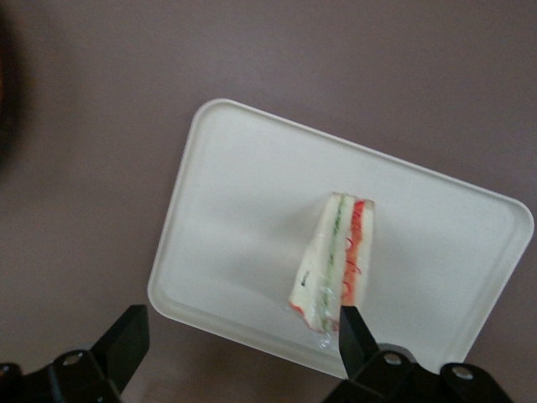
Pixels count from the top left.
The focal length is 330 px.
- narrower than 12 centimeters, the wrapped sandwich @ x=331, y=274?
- yes
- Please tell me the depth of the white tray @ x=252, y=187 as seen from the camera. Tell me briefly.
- The z-distance from the camera to the white tray @ x=252, y=187 is 36 centimeters.
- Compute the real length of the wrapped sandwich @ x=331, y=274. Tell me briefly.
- The longest measurement of the wrapped sandwich @ x=331, y=274 is around 14 centimeters.
